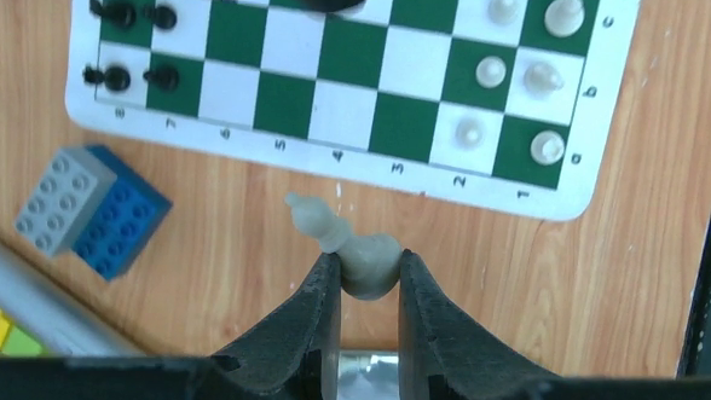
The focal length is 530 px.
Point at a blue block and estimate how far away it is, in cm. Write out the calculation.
Position in the image: (134, 208)
Edge pixels: (72, 248), (136, 174)
Span in the image = √((136 − 72)² + (248 − 174)²) = 98 px
Actual span ≈ 6.4 cm
Distance from the camera = focal length × actual span / span in the image = 530 × 6.4 / 98 = 34.6 cm
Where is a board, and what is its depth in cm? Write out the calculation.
Position in the image: (336, 94)
Edge pixels: (71, 27), (624, 64)
Span in the image = √((624 − 71)² + (64 − 27)²) = 554 px
Actual span ≈ 33.8 cm
Distance from the camera = focal length × actual span / span in the image = 530 × 33.8 / 554 = 32.3 cm
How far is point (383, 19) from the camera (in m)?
0.30
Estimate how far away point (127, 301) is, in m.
0.36
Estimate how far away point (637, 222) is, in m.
0.29
